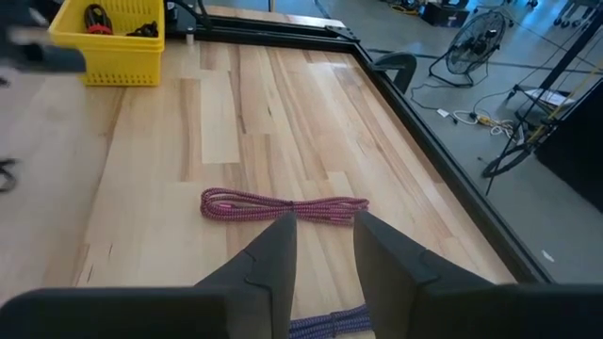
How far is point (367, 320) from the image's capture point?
0.777 feet

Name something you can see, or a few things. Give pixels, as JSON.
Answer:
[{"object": "red cable", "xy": [282, 204]}]

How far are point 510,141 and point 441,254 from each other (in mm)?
2149

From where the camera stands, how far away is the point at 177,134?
356mm

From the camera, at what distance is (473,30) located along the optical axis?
258.1 centimetres

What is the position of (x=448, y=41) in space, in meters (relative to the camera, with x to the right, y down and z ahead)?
(1.732, -1.496, 3.506)

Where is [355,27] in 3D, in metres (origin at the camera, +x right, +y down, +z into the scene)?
(0.611, -1.553, 3.293)

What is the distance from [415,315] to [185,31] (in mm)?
553

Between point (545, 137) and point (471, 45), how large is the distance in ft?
3.46

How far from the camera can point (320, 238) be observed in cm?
29.1

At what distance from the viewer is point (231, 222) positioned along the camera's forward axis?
28.5cm

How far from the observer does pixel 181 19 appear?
0.52 m

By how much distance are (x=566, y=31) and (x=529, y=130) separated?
3.14 meters

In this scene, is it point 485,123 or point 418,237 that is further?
point 485,123

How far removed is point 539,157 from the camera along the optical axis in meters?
2.10

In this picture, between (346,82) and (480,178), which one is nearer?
(346,82)

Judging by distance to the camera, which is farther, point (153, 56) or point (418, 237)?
point (153, 56)

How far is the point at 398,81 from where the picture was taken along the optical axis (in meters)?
0.58
